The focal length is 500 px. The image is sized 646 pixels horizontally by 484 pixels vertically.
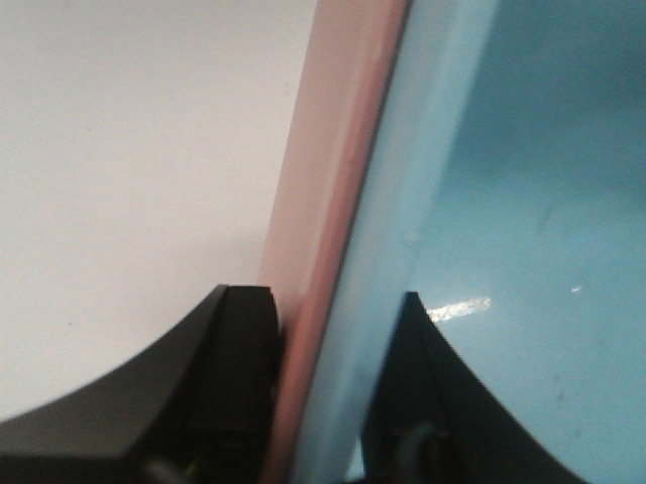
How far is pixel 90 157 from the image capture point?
0.952 ft

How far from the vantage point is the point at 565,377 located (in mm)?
193

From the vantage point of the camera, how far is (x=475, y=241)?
0.620ft

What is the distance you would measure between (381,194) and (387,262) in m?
0.010

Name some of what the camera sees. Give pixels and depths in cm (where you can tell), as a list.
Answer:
- turquoise wall (404, 202): 6.7 cm
- pink box (333, 151)

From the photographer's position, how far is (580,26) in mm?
168

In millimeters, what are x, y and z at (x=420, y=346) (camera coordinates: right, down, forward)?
(19, 22, 89)

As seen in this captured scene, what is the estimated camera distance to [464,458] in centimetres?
6.3

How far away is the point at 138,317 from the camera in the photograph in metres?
0.298

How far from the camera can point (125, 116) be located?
29.2 cm

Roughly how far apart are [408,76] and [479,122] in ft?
0.386

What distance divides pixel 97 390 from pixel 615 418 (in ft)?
0.654

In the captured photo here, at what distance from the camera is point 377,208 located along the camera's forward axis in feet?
0.242

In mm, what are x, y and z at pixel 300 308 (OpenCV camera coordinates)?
(-2, 16, 90)

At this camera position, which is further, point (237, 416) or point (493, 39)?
point (493, 39)

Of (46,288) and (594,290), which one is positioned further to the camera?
(46,288)

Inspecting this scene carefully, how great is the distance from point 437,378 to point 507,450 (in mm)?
17

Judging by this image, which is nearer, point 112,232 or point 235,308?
point 235,308
